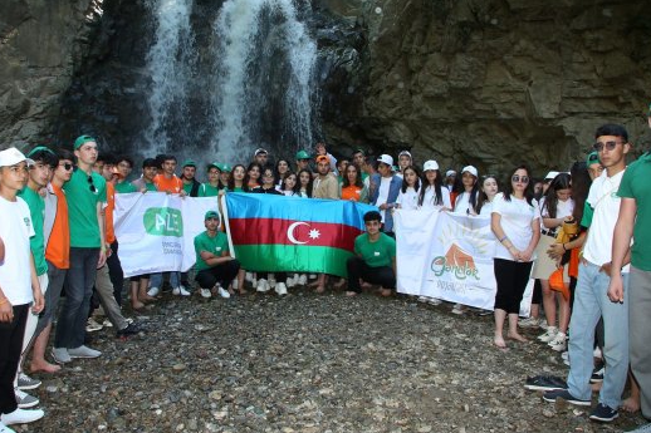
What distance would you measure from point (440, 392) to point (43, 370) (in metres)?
3.75

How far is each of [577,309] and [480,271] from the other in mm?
3263

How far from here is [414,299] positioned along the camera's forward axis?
9042mm

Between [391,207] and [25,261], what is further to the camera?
[391,207]

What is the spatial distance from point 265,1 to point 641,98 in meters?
12.3

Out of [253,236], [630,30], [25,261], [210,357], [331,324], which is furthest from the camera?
[630,30]

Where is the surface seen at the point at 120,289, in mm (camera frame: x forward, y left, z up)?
(7699, 2726, -964)

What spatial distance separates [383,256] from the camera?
9021 mm

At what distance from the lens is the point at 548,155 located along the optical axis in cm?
1594

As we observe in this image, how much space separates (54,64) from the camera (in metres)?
18.6

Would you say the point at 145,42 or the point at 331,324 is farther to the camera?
the point at 145,42

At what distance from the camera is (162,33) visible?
19.9 m

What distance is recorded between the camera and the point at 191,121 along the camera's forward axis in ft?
62.6

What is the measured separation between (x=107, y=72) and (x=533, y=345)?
1762 cm

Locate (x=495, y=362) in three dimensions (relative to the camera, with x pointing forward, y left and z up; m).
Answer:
(6.22, -1.75, -1.50)

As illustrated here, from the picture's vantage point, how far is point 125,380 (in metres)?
5.45

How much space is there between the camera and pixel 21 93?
1788cm

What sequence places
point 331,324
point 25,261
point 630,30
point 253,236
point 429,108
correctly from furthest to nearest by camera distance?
point 429,108
point 630,30
point 253,236
point 331,324
point 25,261

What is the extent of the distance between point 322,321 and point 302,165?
4.40 meters

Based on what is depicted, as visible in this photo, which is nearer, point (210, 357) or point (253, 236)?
point (210, 357)

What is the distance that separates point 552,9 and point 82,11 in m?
14.9

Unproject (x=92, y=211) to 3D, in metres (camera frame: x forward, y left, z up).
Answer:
(5.93, 2.40, 0.05)

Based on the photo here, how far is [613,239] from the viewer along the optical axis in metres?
4.47
